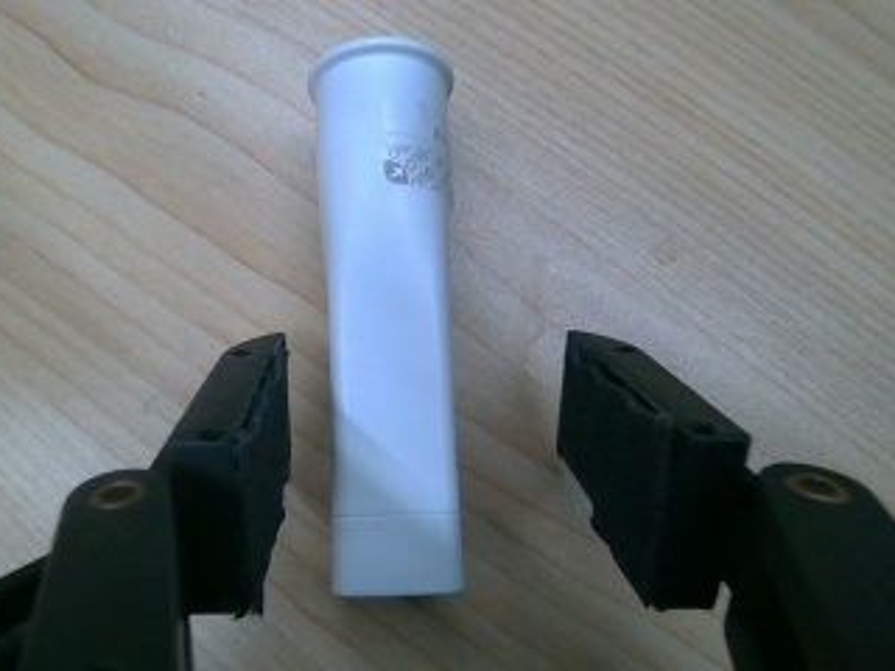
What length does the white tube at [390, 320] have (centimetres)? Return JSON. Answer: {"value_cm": 8.7}
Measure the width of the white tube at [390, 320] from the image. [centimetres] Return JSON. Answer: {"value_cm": 1.9}
